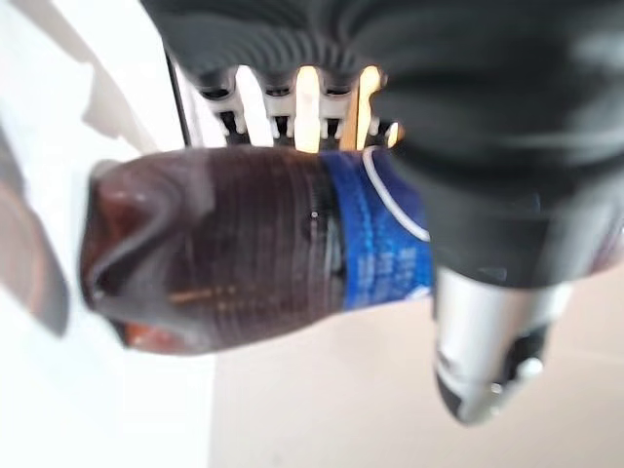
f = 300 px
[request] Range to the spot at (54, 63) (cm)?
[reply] 7.1 centimetres
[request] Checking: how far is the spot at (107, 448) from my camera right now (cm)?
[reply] 7.9 centimetres
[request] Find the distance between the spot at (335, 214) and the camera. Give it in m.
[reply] 0.081 metres
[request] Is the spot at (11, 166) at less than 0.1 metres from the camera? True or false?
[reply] true
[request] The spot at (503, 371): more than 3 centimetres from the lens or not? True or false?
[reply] true
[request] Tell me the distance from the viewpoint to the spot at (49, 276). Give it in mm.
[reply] 61 millimetres
